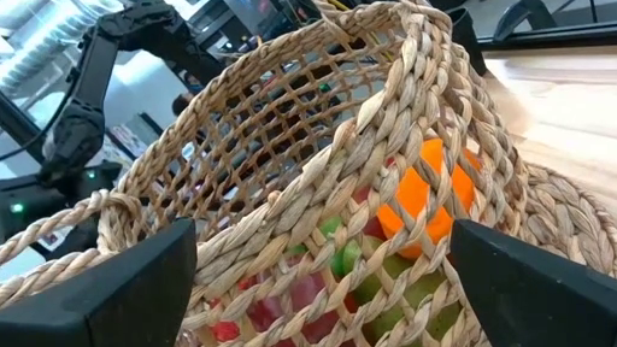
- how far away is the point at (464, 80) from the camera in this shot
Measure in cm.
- Estimated at 22.5 cm.
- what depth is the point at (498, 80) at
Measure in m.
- 0.561 m, roughly.
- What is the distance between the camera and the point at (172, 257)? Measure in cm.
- The camera is 8.4 cm from the point at (172, 257).
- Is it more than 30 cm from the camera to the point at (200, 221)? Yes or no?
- Yes
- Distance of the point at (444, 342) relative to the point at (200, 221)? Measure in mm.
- Somewhere around 282 mm.
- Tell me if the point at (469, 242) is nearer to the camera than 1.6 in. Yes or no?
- No
